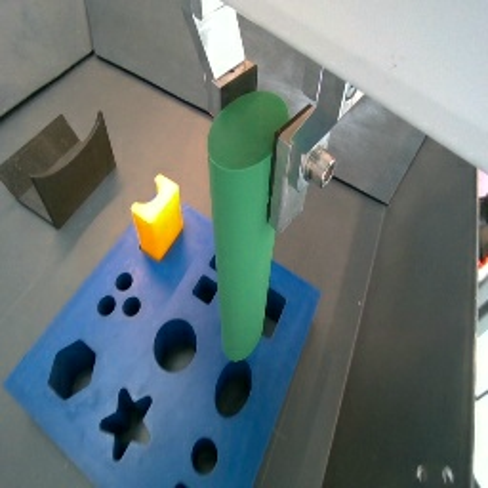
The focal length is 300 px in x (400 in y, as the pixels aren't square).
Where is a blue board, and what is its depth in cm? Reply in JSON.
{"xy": [132, 378], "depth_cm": 28.3}
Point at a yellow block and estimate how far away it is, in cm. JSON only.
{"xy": [159, 222], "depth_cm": 31.6}
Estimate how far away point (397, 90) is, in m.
0.071
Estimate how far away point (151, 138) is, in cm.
52.1
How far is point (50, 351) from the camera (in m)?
0.290
